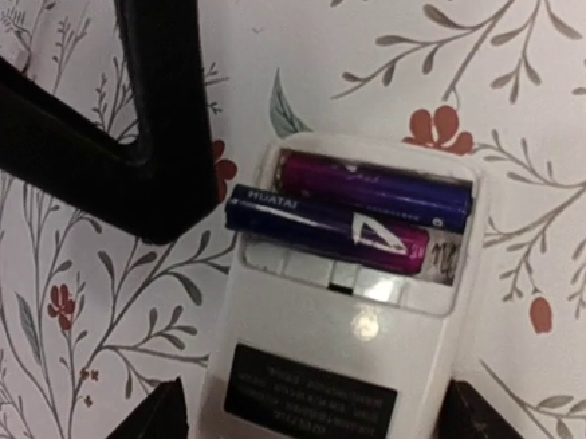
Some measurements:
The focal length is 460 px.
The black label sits 0.3 inches from the gripper's fingertips.
